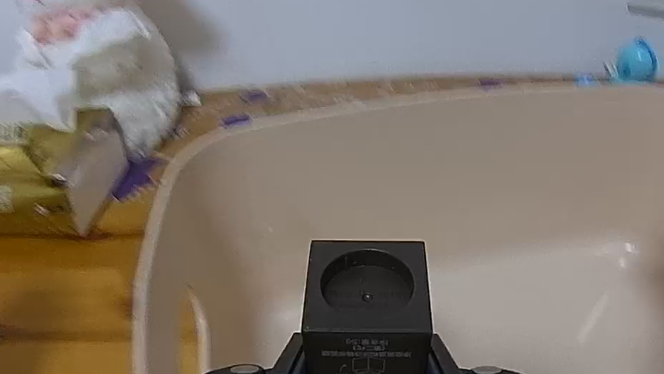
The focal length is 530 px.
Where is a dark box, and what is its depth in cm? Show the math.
Pixel: (368, 327)
Edge pixels: (302, 323), (431, 323)
Apparent size = 431 - 302 = 129 px
Physical size ≈ 3.1 cm
Distance from the camera = focal length * physical size / apparent size = 530 * 3.1 / 129 = 12.7 cm
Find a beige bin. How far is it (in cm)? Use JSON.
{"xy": [579, 253], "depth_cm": 33.5}
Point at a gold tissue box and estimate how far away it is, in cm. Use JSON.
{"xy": [17, 179], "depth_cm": 35.0}
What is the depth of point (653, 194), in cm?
31.2
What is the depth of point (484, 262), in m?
0.329
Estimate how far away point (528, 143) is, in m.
0.290
